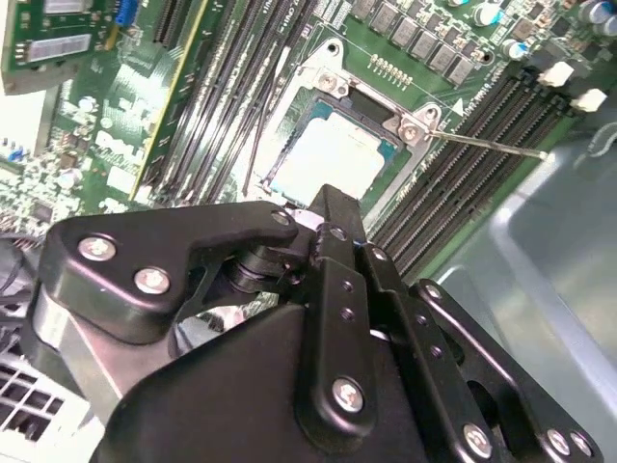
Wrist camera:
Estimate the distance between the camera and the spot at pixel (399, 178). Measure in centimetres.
20.2 centimeters.

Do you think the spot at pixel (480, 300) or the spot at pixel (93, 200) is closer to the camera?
The spot at pixel (480, 300).

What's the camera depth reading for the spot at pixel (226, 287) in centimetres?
11.1 centimeters.

